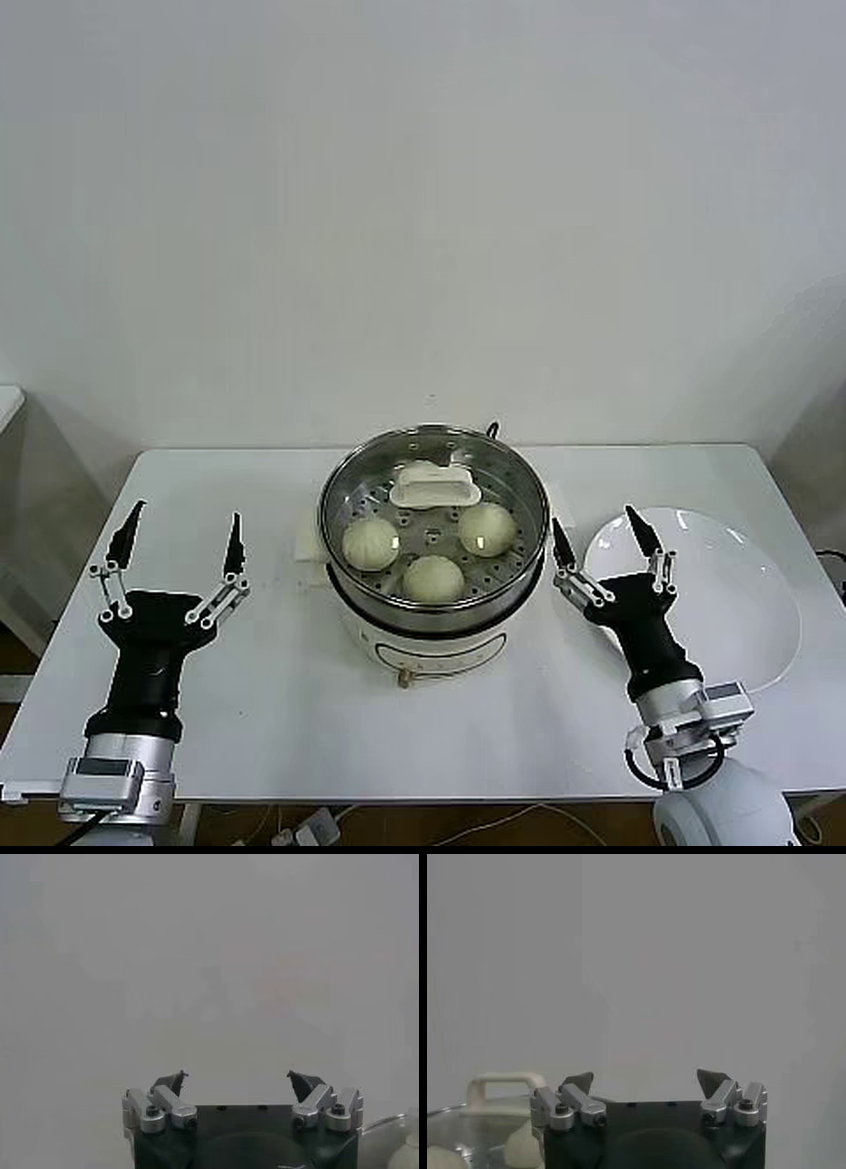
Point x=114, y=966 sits 17.6 inches from the camera.
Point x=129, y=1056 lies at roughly 17.9 inches from the camera.
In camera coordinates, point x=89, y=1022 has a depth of 17.8 inches.
